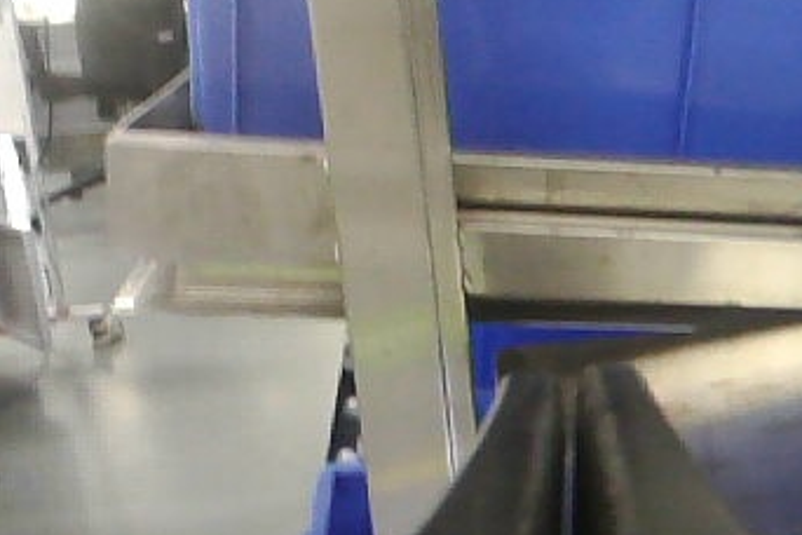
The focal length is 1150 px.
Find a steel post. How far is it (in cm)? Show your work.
Position in the image: (369, 66)
Edges: (321, 107), (445, 92)
Size in the image = sqrt((445 - 321)^2 + (107 - 92)^2) = 125 px
Actual size ≈ 6.3 cm
Distance from the camera = focal length * actual size / size in the image = 1150 * 6.3 / 125 = 58.0 cm
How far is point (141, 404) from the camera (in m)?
2.483
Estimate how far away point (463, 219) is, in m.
0.638
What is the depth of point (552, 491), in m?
0.095
